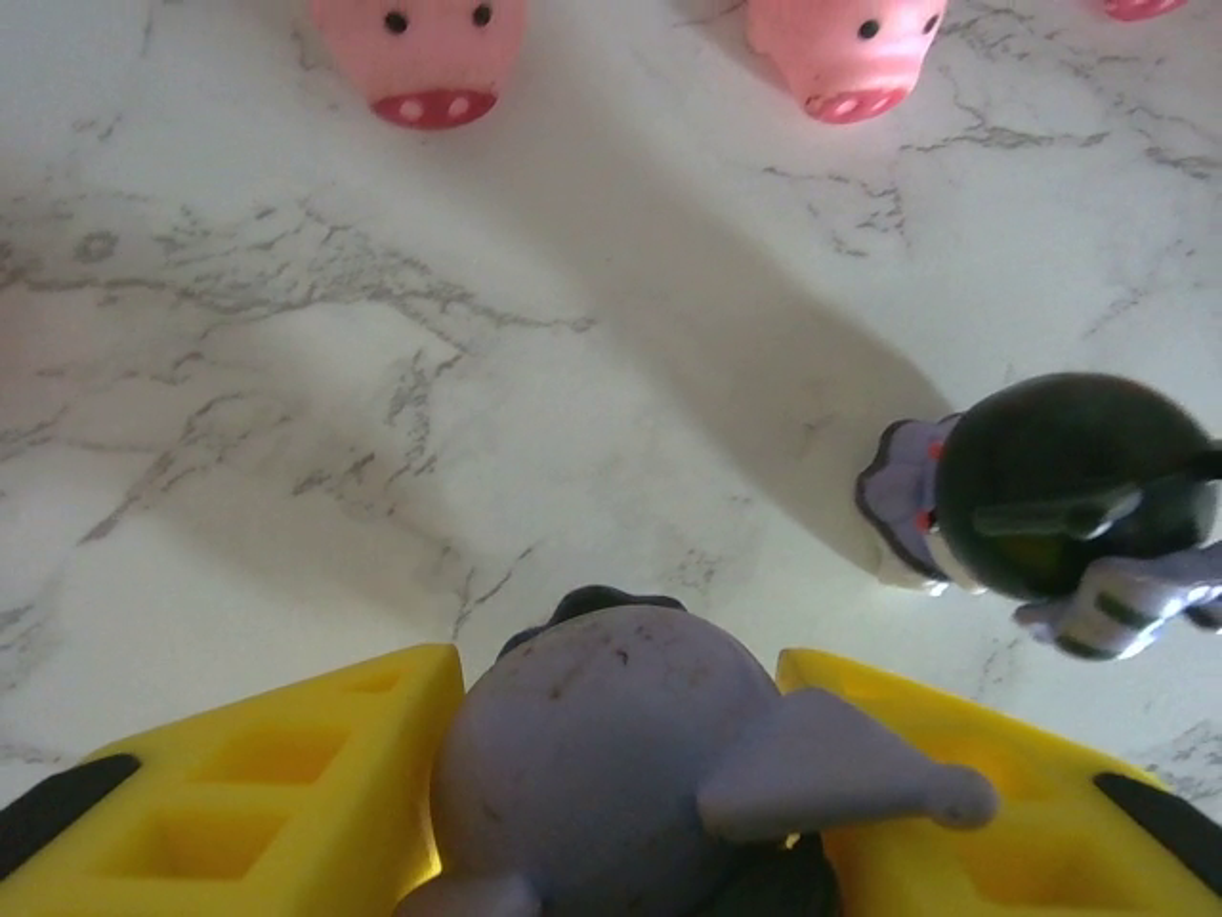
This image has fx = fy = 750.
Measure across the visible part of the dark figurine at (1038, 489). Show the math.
Real span ≈ 3.5 cm
Edges: (1038, 377), (1038, 639)
Span in pixels = 639 − 377 = 262 px
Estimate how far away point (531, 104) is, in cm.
12.0
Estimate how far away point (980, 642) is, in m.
0.136
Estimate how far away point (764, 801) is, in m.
0.061
